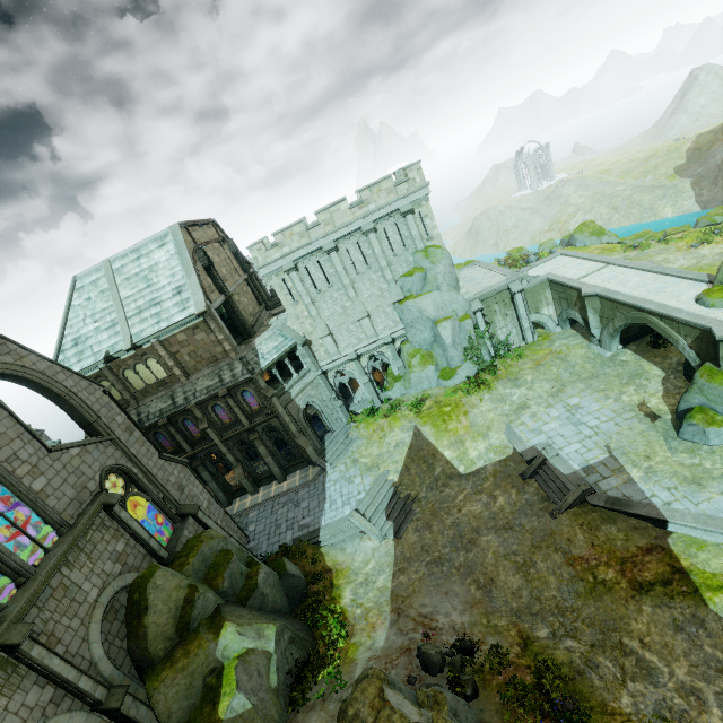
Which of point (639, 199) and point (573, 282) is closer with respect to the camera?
point (573, 282)

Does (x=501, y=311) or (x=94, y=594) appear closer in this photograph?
(x=94, y=594)

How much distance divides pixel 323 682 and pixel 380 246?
25.4 m

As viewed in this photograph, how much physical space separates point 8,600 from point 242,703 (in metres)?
8.71

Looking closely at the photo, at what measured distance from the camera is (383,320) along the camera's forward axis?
2969 centimetres

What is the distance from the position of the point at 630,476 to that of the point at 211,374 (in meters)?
26.6

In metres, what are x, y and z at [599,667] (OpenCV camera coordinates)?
(9.12, 11.72, 13.87)

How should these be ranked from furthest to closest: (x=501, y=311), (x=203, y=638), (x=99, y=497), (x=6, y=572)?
(x=501, y=311) > (x=99, y=497) > (x=203, y=638) > (x=6, y=572)

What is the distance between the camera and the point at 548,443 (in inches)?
859

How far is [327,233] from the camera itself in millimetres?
26578

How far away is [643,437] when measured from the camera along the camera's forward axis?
19516 mm

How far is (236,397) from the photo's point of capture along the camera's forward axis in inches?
1066

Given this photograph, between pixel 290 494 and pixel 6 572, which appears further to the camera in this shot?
pixel 290 494

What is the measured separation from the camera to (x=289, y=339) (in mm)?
28906

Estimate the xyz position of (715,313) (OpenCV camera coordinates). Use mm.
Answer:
(17818, -2416, 18188)

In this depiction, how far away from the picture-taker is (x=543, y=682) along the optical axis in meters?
13.7

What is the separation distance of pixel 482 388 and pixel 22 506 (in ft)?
87.1

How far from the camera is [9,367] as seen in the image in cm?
1527

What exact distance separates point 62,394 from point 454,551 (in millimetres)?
21496

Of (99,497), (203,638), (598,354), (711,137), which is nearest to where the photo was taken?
(203,638)

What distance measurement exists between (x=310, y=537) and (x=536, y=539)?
13514mm

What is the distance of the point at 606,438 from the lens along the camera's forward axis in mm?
20438

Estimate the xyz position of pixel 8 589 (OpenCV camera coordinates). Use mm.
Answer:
(-16220, 10459, 16609)
